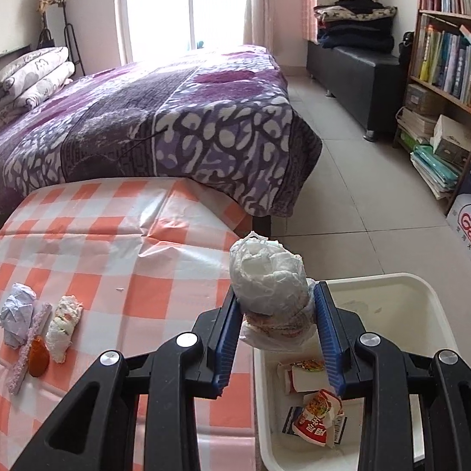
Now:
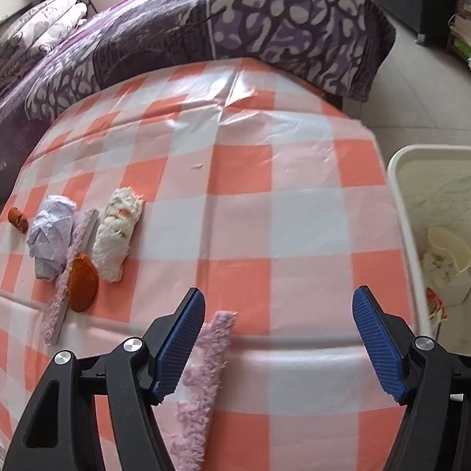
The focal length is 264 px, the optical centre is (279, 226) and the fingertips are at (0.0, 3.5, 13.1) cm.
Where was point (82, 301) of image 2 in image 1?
[37, 370]
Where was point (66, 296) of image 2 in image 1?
[26, 364]
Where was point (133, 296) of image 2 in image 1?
[71, 375]
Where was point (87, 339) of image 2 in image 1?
[39, 397]
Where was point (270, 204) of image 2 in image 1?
[163, 330]
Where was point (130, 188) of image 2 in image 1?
[74, 296]
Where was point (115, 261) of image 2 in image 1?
[60, 349]
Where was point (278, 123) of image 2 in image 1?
[182, 259]
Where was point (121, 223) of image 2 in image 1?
[65, 324]
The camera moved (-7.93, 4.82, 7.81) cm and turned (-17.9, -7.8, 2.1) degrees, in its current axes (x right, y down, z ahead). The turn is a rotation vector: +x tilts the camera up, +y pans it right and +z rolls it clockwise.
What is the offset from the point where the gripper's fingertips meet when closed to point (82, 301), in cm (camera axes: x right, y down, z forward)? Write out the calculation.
In image 1: (37, 370)
Lens distortion: too large to triangulate
Depth ~ 17.8 cm
Right of the camera ~ -17.3 cm
Down from the camera ~ 6.6 cm
From the fingertips = (right, down, depth) - fingertips = (-17.3, 6.6, 17.8) - (0.0, 3.5, 13.1) = (-17.3, 3.1, 4.7) cm
Between the fingers? no
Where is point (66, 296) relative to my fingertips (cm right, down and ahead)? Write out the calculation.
In image 1: (26, 364)
Lens distortion: too large to triangulate
Depth ~ 18.1 cm
Right of the camera ~ -20.0 cm
Down from the camera ~ 6.6 cm
From the fingertips = (right, down, depth) - fingertips = (-20.0, 6.6, 18.1) - (0.0, 3.5, 13.1) = (-20.0, 3.1, 5.0) cm
Between the fingers? no
